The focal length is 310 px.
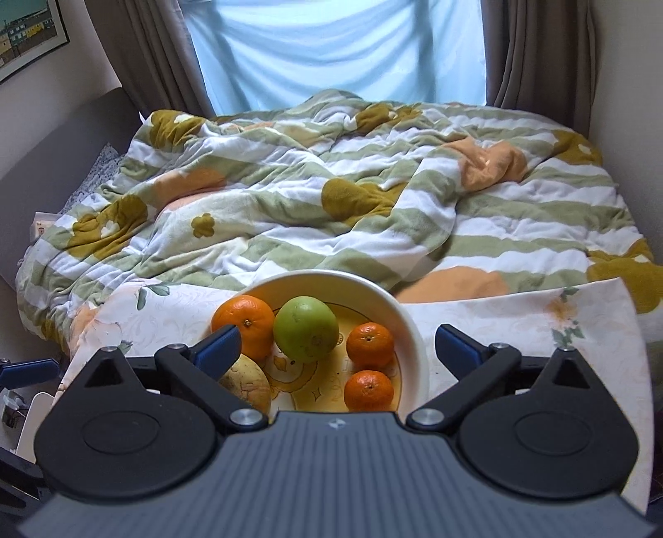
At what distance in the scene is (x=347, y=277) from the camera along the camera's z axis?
0.872 feet

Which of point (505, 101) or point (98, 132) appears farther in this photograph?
point (98, 132)

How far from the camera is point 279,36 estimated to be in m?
1.103

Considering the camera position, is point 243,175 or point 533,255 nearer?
point 533,255

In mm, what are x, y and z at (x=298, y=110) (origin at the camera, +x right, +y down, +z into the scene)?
(-135, -531, 1051)

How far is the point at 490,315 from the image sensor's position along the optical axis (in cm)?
25.9

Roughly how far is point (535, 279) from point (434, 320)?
10.05 inches

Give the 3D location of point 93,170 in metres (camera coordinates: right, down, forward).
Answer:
(-1.060, -0.369, 1.011)

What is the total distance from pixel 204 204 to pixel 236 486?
30.00 inches

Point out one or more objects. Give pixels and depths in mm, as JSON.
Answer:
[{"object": "fruit bowl", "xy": [408, 326], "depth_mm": 222}]

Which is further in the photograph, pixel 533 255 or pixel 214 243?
pixel 214 243

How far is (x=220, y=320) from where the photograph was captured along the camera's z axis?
234mm

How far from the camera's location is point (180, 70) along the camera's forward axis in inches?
42.89

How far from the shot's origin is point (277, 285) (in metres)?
0.281

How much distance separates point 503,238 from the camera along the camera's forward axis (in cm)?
54.3

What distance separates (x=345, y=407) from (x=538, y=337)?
17.7 cm

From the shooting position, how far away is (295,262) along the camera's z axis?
0.582 meters

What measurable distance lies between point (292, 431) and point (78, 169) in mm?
1495
